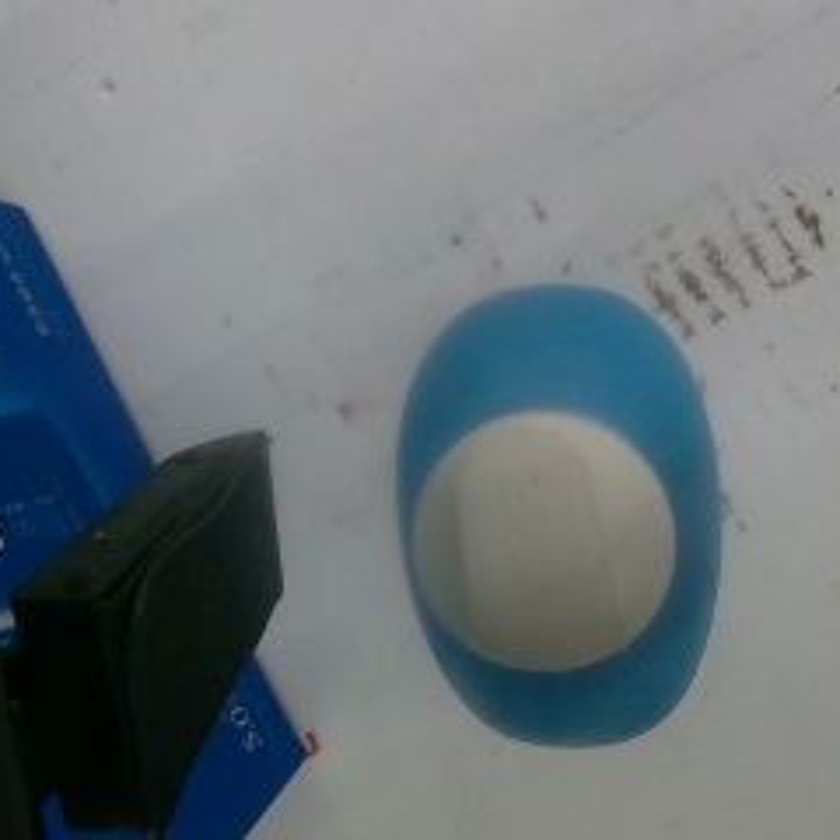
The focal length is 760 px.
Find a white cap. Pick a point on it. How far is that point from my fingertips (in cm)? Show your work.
Where the fingertips would meet: at (562, 470), depth ≈ 11.4 cm
White cap: at (544, 540), depth ≈ 8.7 cm
Forward = object depth − fingertip depth = 8.7 − 11.4 = -2.7 cm
Right of the fingertips ≈ -0.4 cm
Down from the fingertips ≈ 0.6 cm
Total distance = √(forward² + right² + down²) = √((-2.7)² + (-0.4)² + 0.6²) = 2.8 cm
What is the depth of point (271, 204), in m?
0.288
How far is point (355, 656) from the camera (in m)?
0.298
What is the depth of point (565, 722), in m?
0.115
